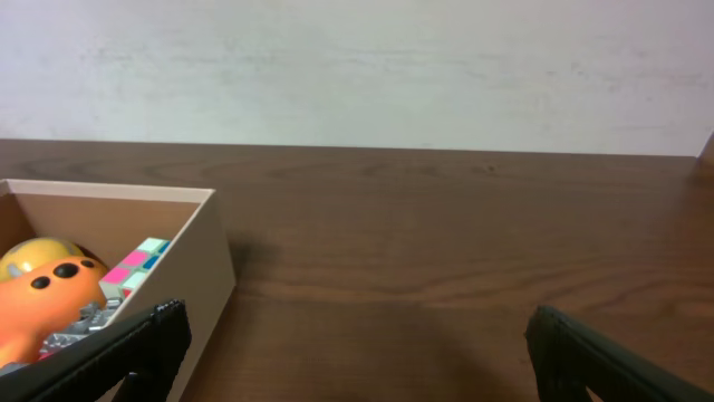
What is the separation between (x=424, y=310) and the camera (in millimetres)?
309

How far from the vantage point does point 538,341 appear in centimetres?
9.1

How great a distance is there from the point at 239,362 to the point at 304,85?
1.376 ft

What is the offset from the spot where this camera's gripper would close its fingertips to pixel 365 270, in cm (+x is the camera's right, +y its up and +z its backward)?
(1.2, -3.5, -25.9)

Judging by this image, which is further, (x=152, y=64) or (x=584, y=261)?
(x=152, y=64)

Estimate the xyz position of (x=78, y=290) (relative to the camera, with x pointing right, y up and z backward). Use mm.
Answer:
(-194, -64, -253)

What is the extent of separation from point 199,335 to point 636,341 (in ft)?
1.107

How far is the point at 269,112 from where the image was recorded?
0.588 meters

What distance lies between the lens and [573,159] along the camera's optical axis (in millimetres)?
573

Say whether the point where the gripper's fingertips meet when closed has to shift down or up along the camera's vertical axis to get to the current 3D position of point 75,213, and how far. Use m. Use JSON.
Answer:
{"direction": "up", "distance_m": 0.022}

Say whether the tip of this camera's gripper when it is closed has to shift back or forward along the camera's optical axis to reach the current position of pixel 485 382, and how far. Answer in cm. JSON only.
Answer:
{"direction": "forward", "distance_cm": 15.9}

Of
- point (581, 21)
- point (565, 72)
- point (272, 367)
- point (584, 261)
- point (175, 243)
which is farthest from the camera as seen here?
point (565, 72)

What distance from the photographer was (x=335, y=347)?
279 millimetres

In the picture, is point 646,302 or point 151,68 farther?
point 151,68

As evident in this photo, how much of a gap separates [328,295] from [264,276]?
0.219ft

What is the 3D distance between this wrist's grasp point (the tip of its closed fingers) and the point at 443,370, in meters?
0.200

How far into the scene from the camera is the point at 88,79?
575 mm

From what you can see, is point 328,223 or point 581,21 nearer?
point 328,223

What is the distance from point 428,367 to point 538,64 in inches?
18.50

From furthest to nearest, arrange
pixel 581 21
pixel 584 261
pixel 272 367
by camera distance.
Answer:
1. pixel 581 21
2. pixel 584 261
3. pixel 272 367

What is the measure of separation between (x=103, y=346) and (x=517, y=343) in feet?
0.950

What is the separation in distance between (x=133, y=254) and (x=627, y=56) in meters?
0.665

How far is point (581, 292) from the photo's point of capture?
12.92 inches

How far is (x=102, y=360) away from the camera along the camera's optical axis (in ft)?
0.214

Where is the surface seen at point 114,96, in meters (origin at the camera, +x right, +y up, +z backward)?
(-0.392, 0.168, -0.587)

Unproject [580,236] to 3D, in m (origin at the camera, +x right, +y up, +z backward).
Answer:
(0.253, -0.041, -0.400)

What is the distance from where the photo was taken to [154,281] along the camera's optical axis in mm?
209
